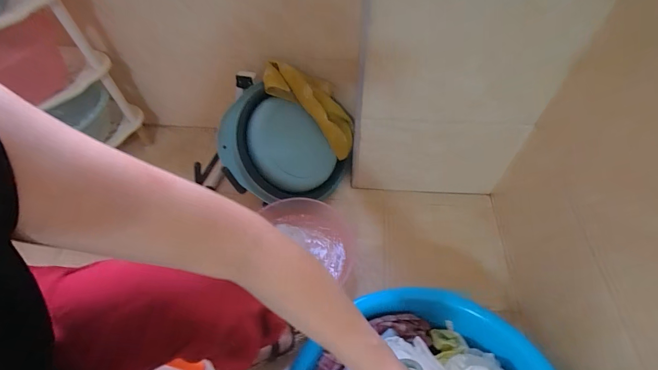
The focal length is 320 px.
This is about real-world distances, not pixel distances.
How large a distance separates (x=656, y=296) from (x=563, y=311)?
0.247 metres

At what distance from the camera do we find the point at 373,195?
3.210ft

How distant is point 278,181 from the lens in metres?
0.857

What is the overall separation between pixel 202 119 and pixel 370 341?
1006mm

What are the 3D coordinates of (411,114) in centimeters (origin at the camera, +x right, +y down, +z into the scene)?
(18.3, -15.7, 71.6)

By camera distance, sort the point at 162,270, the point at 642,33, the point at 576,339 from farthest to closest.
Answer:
the point at 576,339 > the point at 642,33 > the point at 162,270

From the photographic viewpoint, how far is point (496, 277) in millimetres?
836

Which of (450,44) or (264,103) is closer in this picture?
(450,44)

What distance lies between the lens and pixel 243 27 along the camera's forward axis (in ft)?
2.822

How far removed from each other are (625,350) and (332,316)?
1.695 ft

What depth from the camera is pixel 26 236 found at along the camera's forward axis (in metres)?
0.184

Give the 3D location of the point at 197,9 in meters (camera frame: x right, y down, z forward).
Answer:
(-0.337, -0.452, 0.826)

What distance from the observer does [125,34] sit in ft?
2.939

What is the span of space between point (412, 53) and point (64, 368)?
0.796m

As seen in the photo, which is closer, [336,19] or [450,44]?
[450,44]

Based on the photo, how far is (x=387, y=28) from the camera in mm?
697

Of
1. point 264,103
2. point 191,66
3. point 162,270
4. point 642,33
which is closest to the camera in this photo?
point 162,270

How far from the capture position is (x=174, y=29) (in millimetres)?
892

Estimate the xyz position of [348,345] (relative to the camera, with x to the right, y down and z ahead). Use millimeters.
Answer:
(20, 166, 332)

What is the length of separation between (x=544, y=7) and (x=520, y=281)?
0.581 m

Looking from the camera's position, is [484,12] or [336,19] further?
[336,19]

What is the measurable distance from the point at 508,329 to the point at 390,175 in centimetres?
46.2

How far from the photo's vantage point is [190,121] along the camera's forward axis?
1.122m
